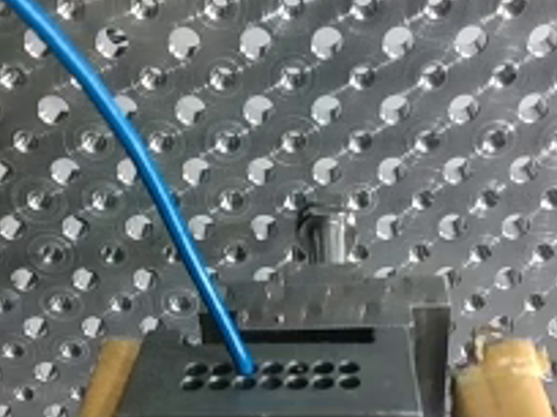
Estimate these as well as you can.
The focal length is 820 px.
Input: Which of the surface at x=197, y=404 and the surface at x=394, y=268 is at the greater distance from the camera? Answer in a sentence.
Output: The farther one is the surface at x=394, y=268.
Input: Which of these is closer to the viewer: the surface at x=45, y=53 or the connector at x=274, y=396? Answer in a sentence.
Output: That's the connector at x=274, y=396.
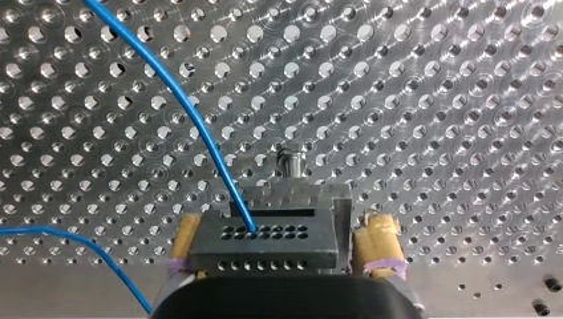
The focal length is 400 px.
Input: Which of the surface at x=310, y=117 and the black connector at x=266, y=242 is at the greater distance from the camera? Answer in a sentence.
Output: The farther one is the surface at x=310, y=117.
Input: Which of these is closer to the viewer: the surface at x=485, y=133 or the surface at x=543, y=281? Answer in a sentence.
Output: That's the surface at x=485, y=133.
